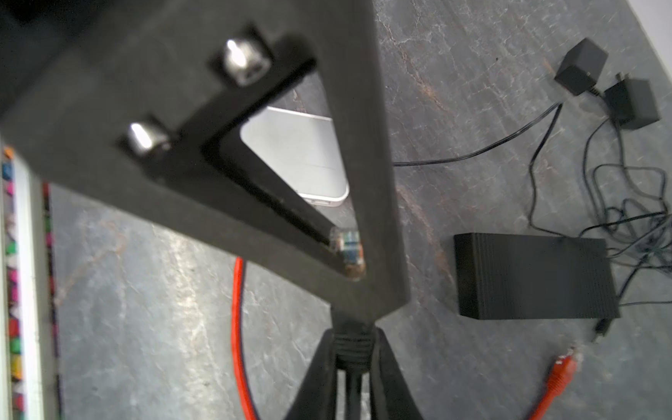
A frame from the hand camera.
the spot at pixel (93,228) distance from lens: 212 millimetres.
range the spot at pixel (518,299) to the spot at pixel (515,317): 14 millimetres.
camera-to-spot at pixel (572,178) distance: 269 millimetres.
depth at the spot at pixel (174,403): 198 millimetres.
the spot at pixel (518,299) depth estimate: 210 millimetres.
the spot at pixel (450,229) range from camera: 243 millimetres.
